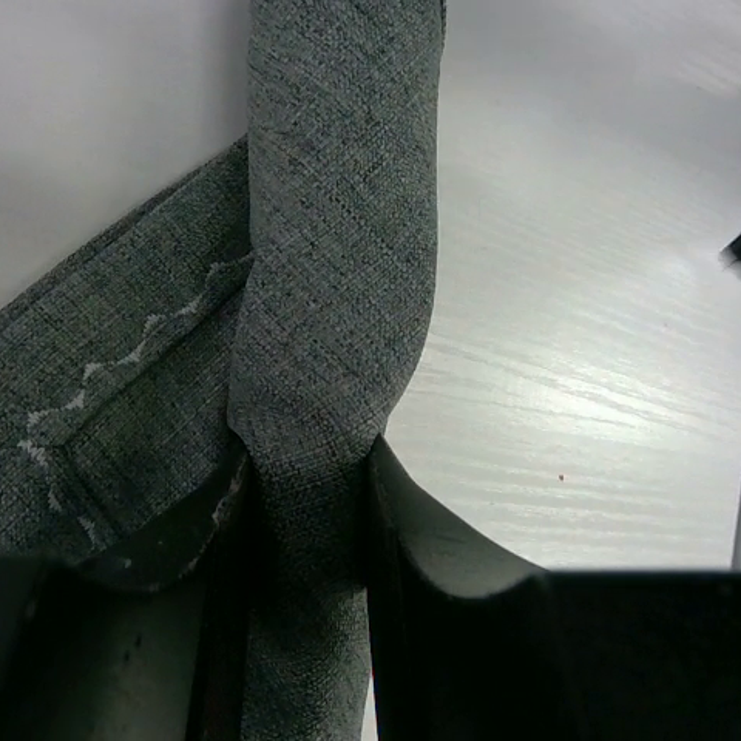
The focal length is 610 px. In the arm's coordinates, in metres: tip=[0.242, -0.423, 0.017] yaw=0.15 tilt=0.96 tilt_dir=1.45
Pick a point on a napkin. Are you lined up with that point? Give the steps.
Napkin: pixel (343, 232)
Going straight down, the gripper lands at: (305, 448)
Offset right in the image ≈ 0.000 m
Offset up in the image ≈ 0.048 m
Image right, in the arm's axes = (cos(yaw), sin(yaw)) = (cos(0.15), sin(0.15)) = (0.989, 0.149)
Image up, in the arm's axes = (-sin(yaw), cos(yaw)) = (-0.149, 0.989)
Move = offset right × image right + offset up × image up = 0.000 × (0.989, 0.149) + 0.048 × (-0.149, 0.989) = (-0.007, 0.047) m
Goal = tip + move = (0.242, -0.423) + (-0.007, 0.047) = (0.235, -0.376) m
Distance to move = √((-0.007)² + 0.047²) = 0.048 m
Lined up (within 0.02 m)? 0.048 ≥ 0.02, so no
